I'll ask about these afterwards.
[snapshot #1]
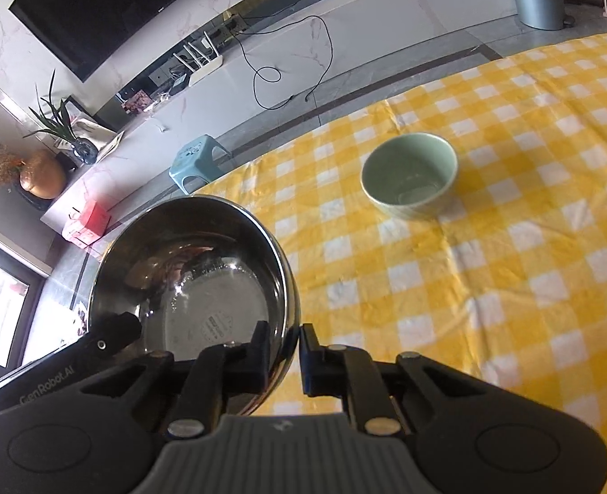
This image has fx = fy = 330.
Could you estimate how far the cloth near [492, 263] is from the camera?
27.1 cm
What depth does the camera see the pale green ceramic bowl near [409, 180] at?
34.7 cm
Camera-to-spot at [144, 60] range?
142.1 cm
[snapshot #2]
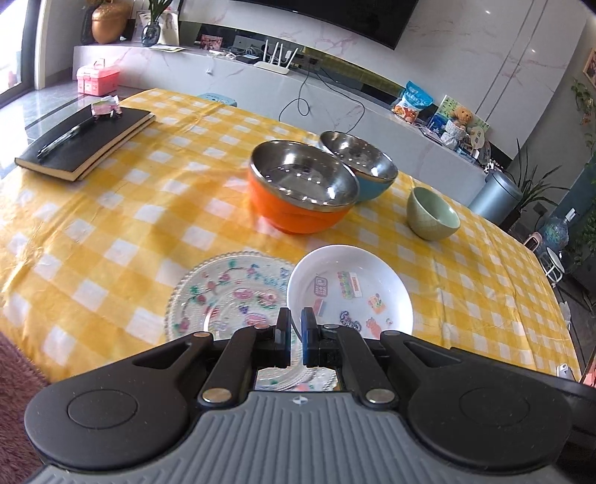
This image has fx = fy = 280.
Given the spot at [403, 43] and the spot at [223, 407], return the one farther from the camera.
The spot at [403, 43]
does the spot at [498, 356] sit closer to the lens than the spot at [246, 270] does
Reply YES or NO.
NO
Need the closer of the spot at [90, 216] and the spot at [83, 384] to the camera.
The spot at [83, 384]
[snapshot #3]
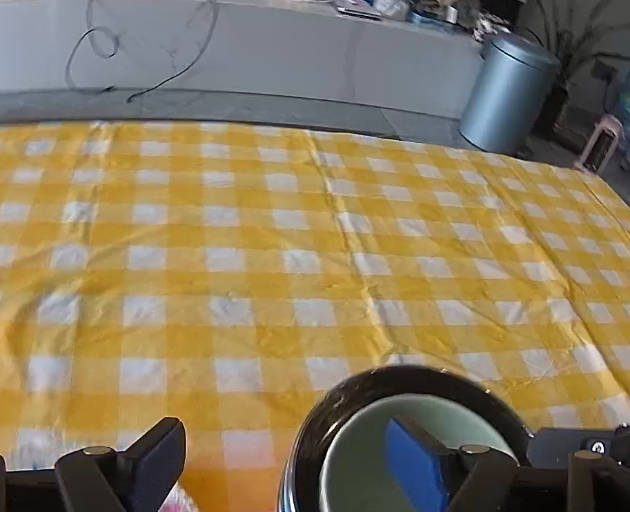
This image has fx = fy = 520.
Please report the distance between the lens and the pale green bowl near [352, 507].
18.6 cm
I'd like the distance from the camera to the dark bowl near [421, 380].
23.9 cm
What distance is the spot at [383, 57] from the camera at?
162.5 cm
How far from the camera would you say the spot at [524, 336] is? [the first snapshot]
22.4 cm
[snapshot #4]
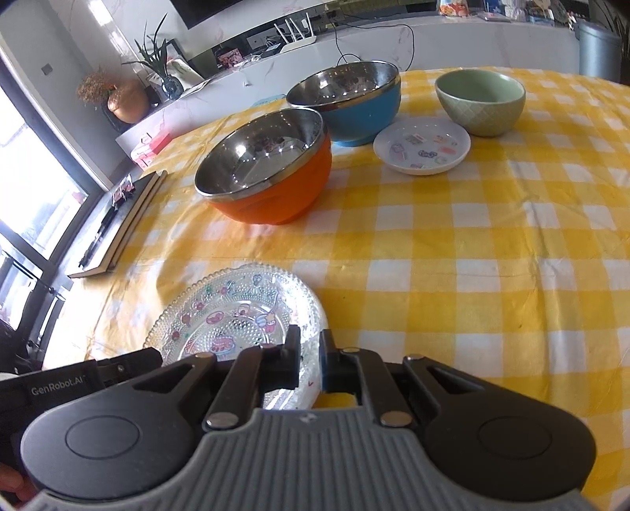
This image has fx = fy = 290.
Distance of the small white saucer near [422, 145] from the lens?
26.5 cm
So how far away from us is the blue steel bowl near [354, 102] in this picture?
24.1 cm
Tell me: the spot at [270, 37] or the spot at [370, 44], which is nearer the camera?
The spot at [370, 44]
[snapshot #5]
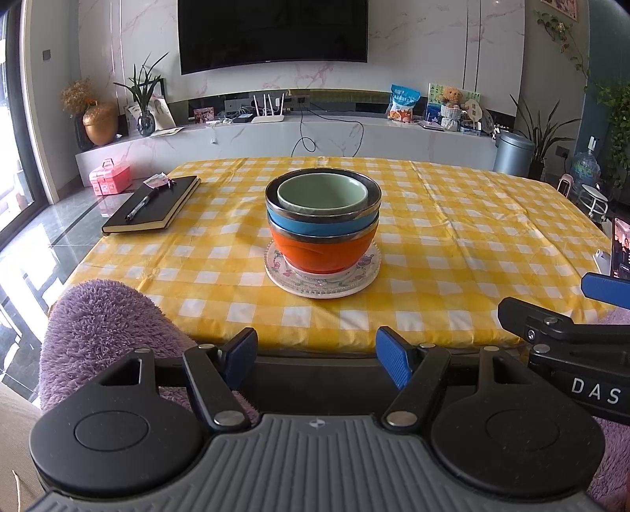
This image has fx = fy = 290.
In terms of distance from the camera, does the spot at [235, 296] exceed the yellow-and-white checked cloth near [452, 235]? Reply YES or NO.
NO
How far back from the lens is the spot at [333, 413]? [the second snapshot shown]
5.4 cm
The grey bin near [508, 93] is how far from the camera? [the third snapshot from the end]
158.1 cm
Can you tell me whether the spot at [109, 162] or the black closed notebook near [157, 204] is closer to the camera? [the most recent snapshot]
The black closed notebook near [157, 204]
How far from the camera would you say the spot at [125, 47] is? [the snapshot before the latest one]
136.4 cm
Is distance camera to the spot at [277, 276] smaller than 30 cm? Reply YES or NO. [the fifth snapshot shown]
NO
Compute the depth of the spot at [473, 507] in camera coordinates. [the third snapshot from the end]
7.4 cm
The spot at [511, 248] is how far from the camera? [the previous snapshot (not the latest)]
17.9 cm
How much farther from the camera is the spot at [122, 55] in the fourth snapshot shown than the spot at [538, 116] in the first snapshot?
109.3 cm
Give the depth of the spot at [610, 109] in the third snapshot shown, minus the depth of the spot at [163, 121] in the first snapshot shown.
83.2 cm
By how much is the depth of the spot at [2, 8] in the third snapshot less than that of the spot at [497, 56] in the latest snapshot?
21.7 cm
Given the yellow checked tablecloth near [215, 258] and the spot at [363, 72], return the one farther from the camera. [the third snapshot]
The spot at [363, 72]
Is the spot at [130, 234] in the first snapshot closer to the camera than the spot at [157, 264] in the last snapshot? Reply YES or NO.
YES
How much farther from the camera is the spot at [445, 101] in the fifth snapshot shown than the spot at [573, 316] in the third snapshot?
114.8 cm
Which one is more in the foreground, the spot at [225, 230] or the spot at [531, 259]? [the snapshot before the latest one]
The spot at [531, 259]
